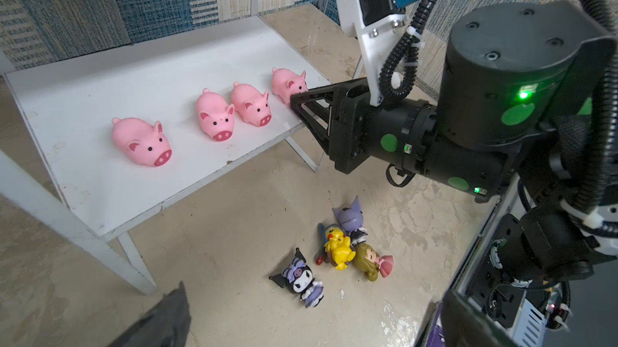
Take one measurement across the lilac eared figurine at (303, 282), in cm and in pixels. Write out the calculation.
True size: about 5.7 cm
Opposite edges: (288, 267), (322, 299)
Size in the image = sqrt((322 - 288)^2 + (299 - 267)^2) = 47 px
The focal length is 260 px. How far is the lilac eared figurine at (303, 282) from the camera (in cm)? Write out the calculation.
Depth = focal length * true size / size in the image = 260 * 5.7 / 47 = 31.5 cm
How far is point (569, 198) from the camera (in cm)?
16.2
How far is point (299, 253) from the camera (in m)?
0.357
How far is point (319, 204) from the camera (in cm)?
42.5
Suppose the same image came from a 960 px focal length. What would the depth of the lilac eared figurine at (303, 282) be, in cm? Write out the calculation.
Depth = focal length * true size / size in the image = 960 * 5.7 / 47 = 116.4 cm
